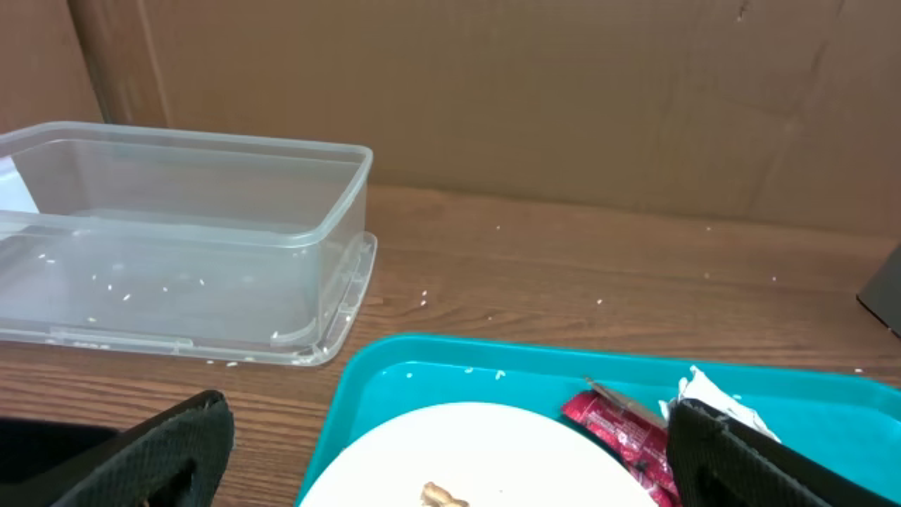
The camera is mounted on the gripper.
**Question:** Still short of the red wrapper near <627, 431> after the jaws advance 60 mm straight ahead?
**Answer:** Yes

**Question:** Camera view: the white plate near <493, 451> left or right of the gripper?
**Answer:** right

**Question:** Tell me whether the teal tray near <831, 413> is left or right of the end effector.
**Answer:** right

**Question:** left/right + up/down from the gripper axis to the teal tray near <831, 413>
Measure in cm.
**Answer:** right: 27.0 / down: 17.0

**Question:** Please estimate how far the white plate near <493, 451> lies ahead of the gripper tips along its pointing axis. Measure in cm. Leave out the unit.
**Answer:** 11.5

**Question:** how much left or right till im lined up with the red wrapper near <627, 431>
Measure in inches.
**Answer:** right: 4.2

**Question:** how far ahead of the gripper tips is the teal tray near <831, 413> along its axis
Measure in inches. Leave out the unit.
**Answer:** 6.7

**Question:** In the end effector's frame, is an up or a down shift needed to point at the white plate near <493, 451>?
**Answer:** down

